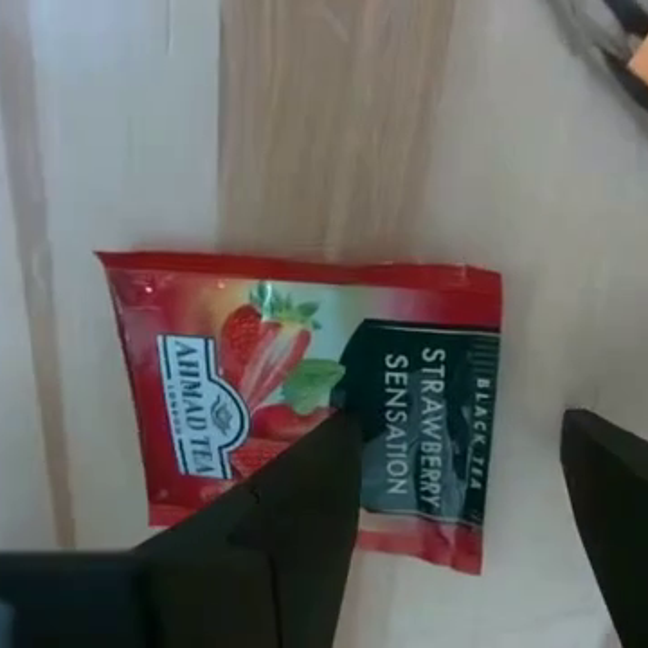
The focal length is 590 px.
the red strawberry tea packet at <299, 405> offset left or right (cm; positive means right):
-3.0
